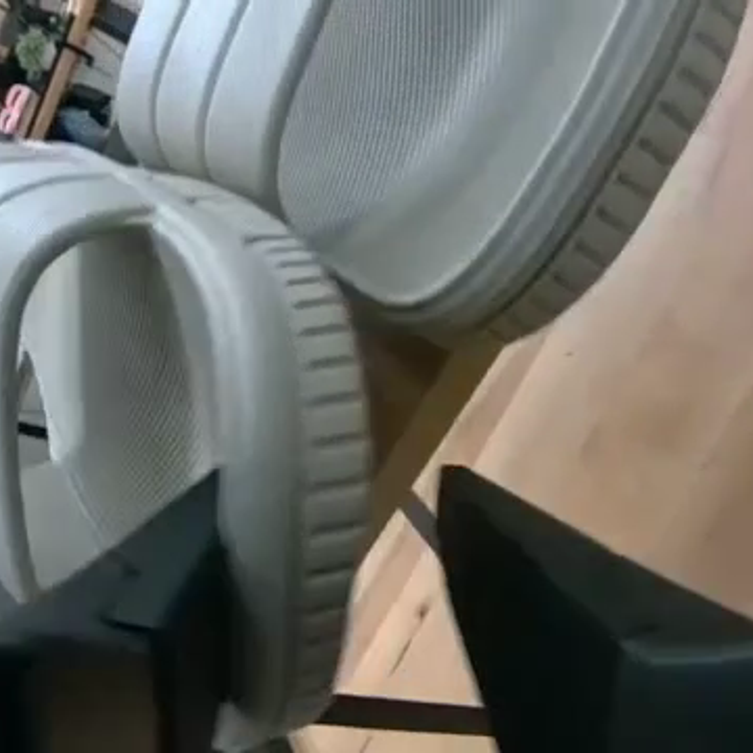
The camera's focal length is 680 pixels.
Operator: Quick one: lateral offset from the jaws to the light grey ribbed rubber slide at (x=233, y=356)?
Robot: 1.6 centimetres left
